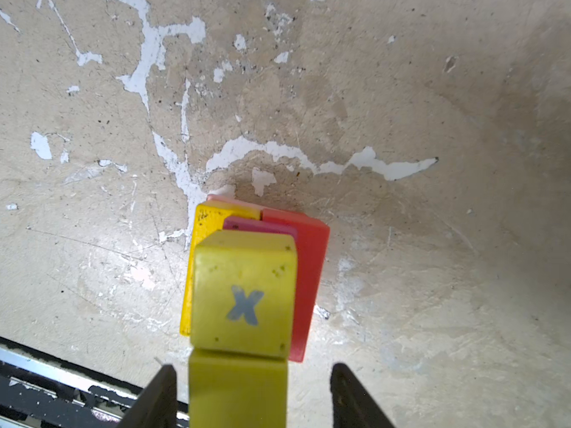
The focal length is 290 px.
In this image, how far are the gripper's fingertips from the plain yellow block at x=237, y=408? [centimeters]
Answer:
1.0 cm.
